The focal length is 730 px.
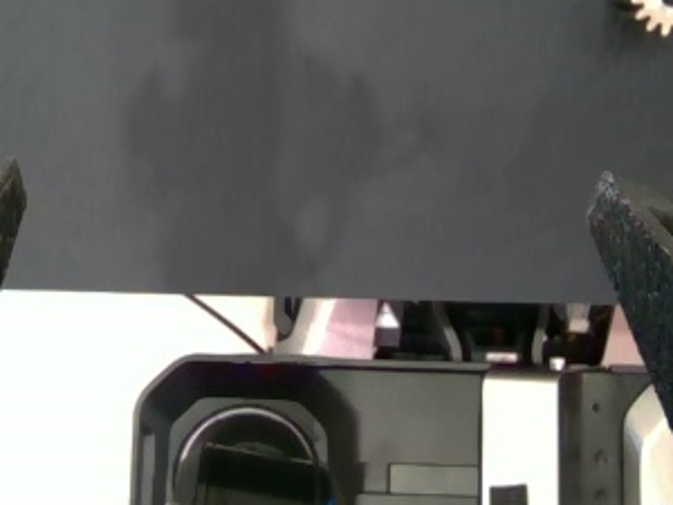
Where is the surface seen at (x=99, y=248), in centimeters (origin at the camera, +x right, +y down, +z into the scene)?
(-13.7, -0.3, 40.7)

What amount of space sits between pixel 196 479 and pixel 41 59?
229 mm

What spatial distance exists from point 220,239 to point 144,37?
12.0cm

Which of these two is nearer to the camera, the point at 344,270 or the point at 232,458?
the point at 232,458

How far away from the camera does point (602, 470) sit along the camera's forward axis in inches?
21.56

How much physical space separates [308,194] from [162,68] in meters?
0.106

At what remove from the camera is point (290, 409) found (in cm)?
48.0

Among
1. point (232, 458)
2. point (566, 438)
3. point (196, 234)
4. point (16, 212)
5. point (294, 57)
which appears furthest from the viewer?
point (566, 438)

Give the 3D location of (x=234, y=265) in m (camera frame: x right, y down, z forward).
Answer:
(-0.061, 0.008, 0.422)

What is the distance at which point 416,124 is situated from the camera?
401 millimetres

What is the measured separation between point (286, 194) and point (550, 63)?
0.157 m

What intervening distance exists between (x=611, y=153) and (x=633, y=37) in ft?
0.207

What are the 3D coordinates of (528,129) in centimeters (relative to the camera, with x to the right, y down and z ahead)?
(10.3, -6.8, 40.9)

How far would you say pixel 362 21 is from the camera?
377 millimetres

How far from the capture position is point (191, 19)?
1.199ft

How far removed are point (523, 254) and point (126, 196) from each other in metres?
0.230

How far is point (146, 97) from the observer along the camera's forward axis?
378 mm

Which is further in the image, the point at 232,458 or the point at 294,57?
the point at 294,57

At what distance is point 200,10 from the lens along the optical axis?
1.195ft

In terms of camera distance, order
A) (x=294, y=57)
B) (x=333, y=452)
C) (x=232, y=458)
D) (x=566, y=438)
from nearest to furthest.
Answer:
(x=232, y=458) → (x=294, y=57) → (x=333, y=452) → (x=566, y=438)

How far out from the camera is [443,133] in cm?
40.5

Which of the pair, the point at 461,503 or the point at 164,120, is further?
the point at 461,503

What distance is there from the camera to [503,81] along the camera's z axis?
39.7 cm
